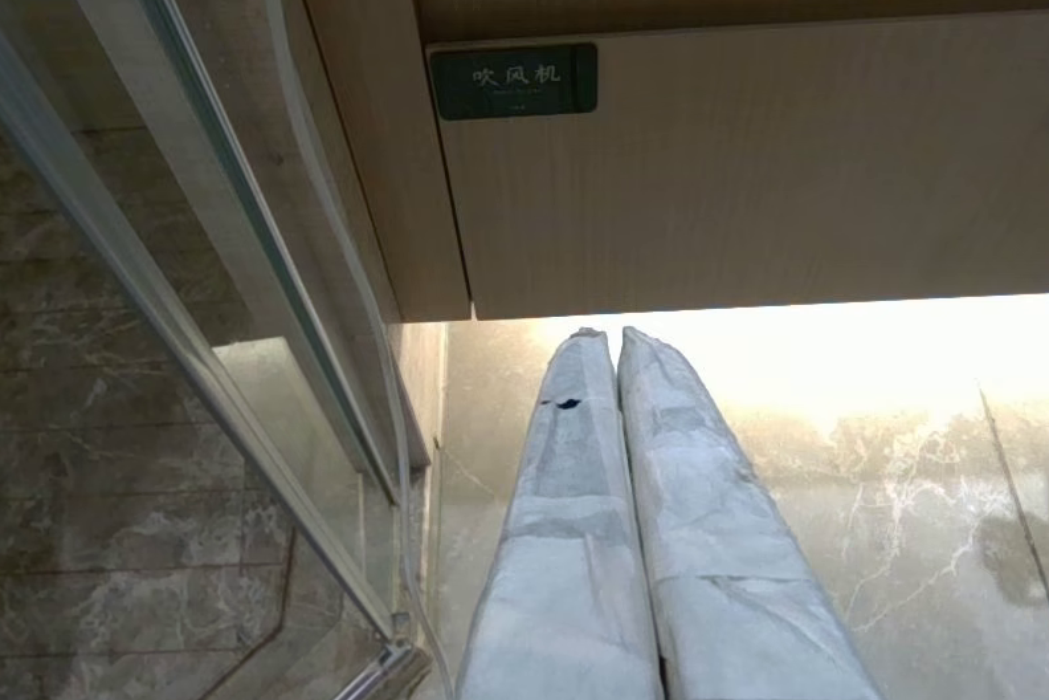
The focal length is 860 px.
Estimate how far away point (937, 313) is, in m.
0.762
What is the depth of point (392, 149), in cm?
49.6
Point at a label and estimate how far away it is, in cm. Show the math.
Location: (511, 80)
Edge pixels: (431, 85), (598, 78)
Size in the image = √((598 - 431)² + (85 - 78)²) = 167 px
True size ≈ 9.0 cm
Depth = focal length × true size / size in the image = 860 × 9.0 / 167 = 46.3 cm
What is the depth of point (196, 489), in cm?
70.9
